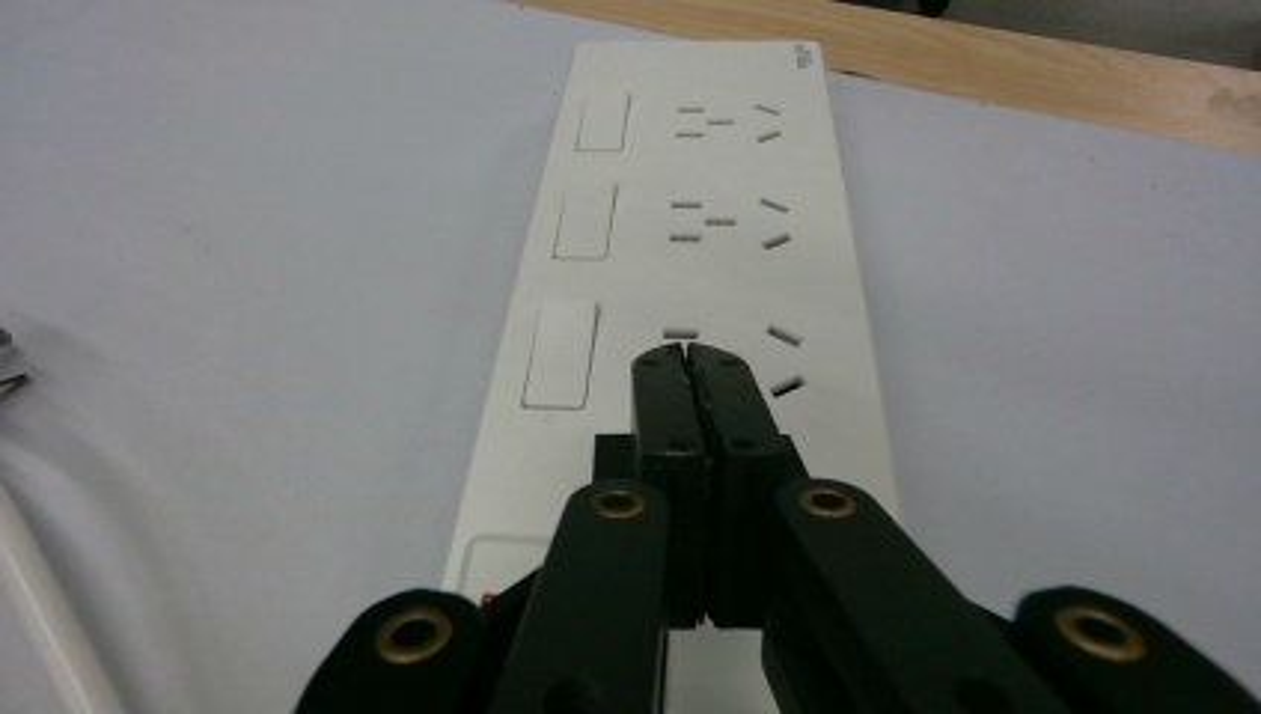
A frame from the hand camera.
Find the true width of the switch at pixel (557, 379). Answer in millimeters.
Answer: 13 millimeters
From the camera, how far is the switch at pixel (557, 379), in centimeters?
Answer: 14.2 centimeters
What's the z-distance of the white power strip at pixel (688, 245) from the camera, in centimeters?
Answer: 16.4 centimeters
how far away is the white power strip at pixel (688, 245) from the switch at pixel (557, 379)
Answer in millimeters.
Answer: 50 millimeters
